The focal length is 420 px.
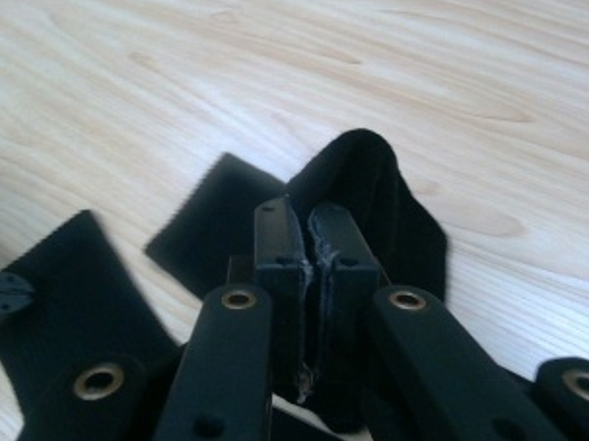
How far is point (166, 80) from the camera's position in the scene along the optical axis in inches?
10.44

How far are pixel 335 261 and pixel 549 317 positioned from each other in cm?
15.2

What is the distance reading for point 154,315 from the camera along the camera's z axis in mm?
197

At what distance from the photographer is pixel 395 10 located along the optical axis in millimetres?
276

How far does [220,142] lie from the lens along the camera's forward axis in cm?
24.0

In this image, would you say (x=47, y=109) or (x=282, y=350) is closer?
(x=282, y=350)

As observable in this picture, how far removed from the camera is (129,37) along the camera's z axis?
0.285 metres

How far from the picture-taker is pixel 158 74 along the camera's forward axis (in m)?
0.268

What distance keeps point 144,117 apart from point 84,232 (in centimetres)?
8.2

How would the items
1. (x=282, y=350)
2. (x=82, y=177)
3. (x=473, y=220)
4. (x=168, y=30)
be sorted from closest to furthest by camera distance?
1. (x=282, y=350)
2. (x=473, y=220)
3. (x=82, y=177)
4. (x=168, y=30)

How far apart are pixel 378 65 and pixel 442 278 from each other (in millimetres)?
134

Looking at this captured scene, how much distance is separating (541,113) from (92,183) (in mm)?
250

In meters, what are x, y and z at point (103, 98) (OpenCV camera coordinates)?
(-0.124, -0.080, 0.263)

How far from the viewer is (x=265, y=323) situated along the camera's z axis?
66 millimetres

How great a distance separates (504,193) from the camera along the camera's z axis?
21.6cm

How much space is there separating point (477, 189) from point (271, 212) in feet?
0.505

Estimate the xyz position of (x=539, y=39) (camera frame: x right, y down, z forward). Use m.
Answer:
(0.141, -0.105, 0.257)

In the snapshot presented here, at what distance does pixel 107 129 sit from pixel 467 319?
223 mm

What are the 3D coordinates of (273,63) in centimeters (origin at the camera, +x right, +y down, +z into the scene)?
(-1.4, -9.9, 26.4)

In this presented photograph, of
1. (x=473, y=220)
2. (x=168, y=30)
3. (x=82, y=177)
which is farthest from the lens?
(x=168, y=30)

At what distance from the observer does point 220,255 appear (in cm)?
21.0

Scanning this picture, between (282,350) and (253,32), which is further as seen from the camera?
(253,32)

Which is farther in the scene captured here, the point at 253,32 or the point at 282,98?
the point at 253,32
